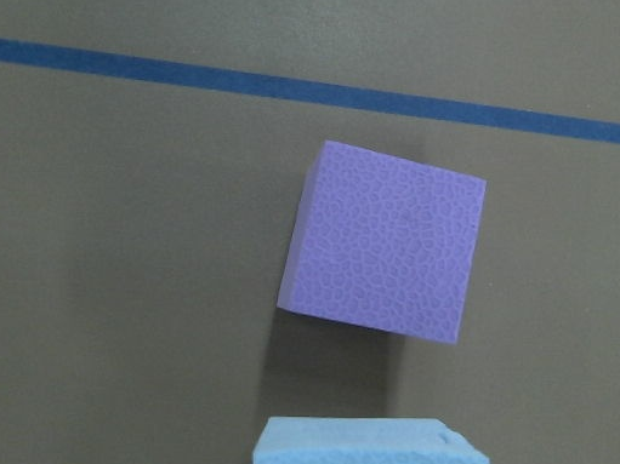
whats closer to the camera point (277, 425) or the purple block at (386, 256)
point (277, 425)
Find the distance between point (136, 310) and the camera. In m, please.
0.24 metres
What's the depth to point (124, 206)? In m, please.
0.24 metres
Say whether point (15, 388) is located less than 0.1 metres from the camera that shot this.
no
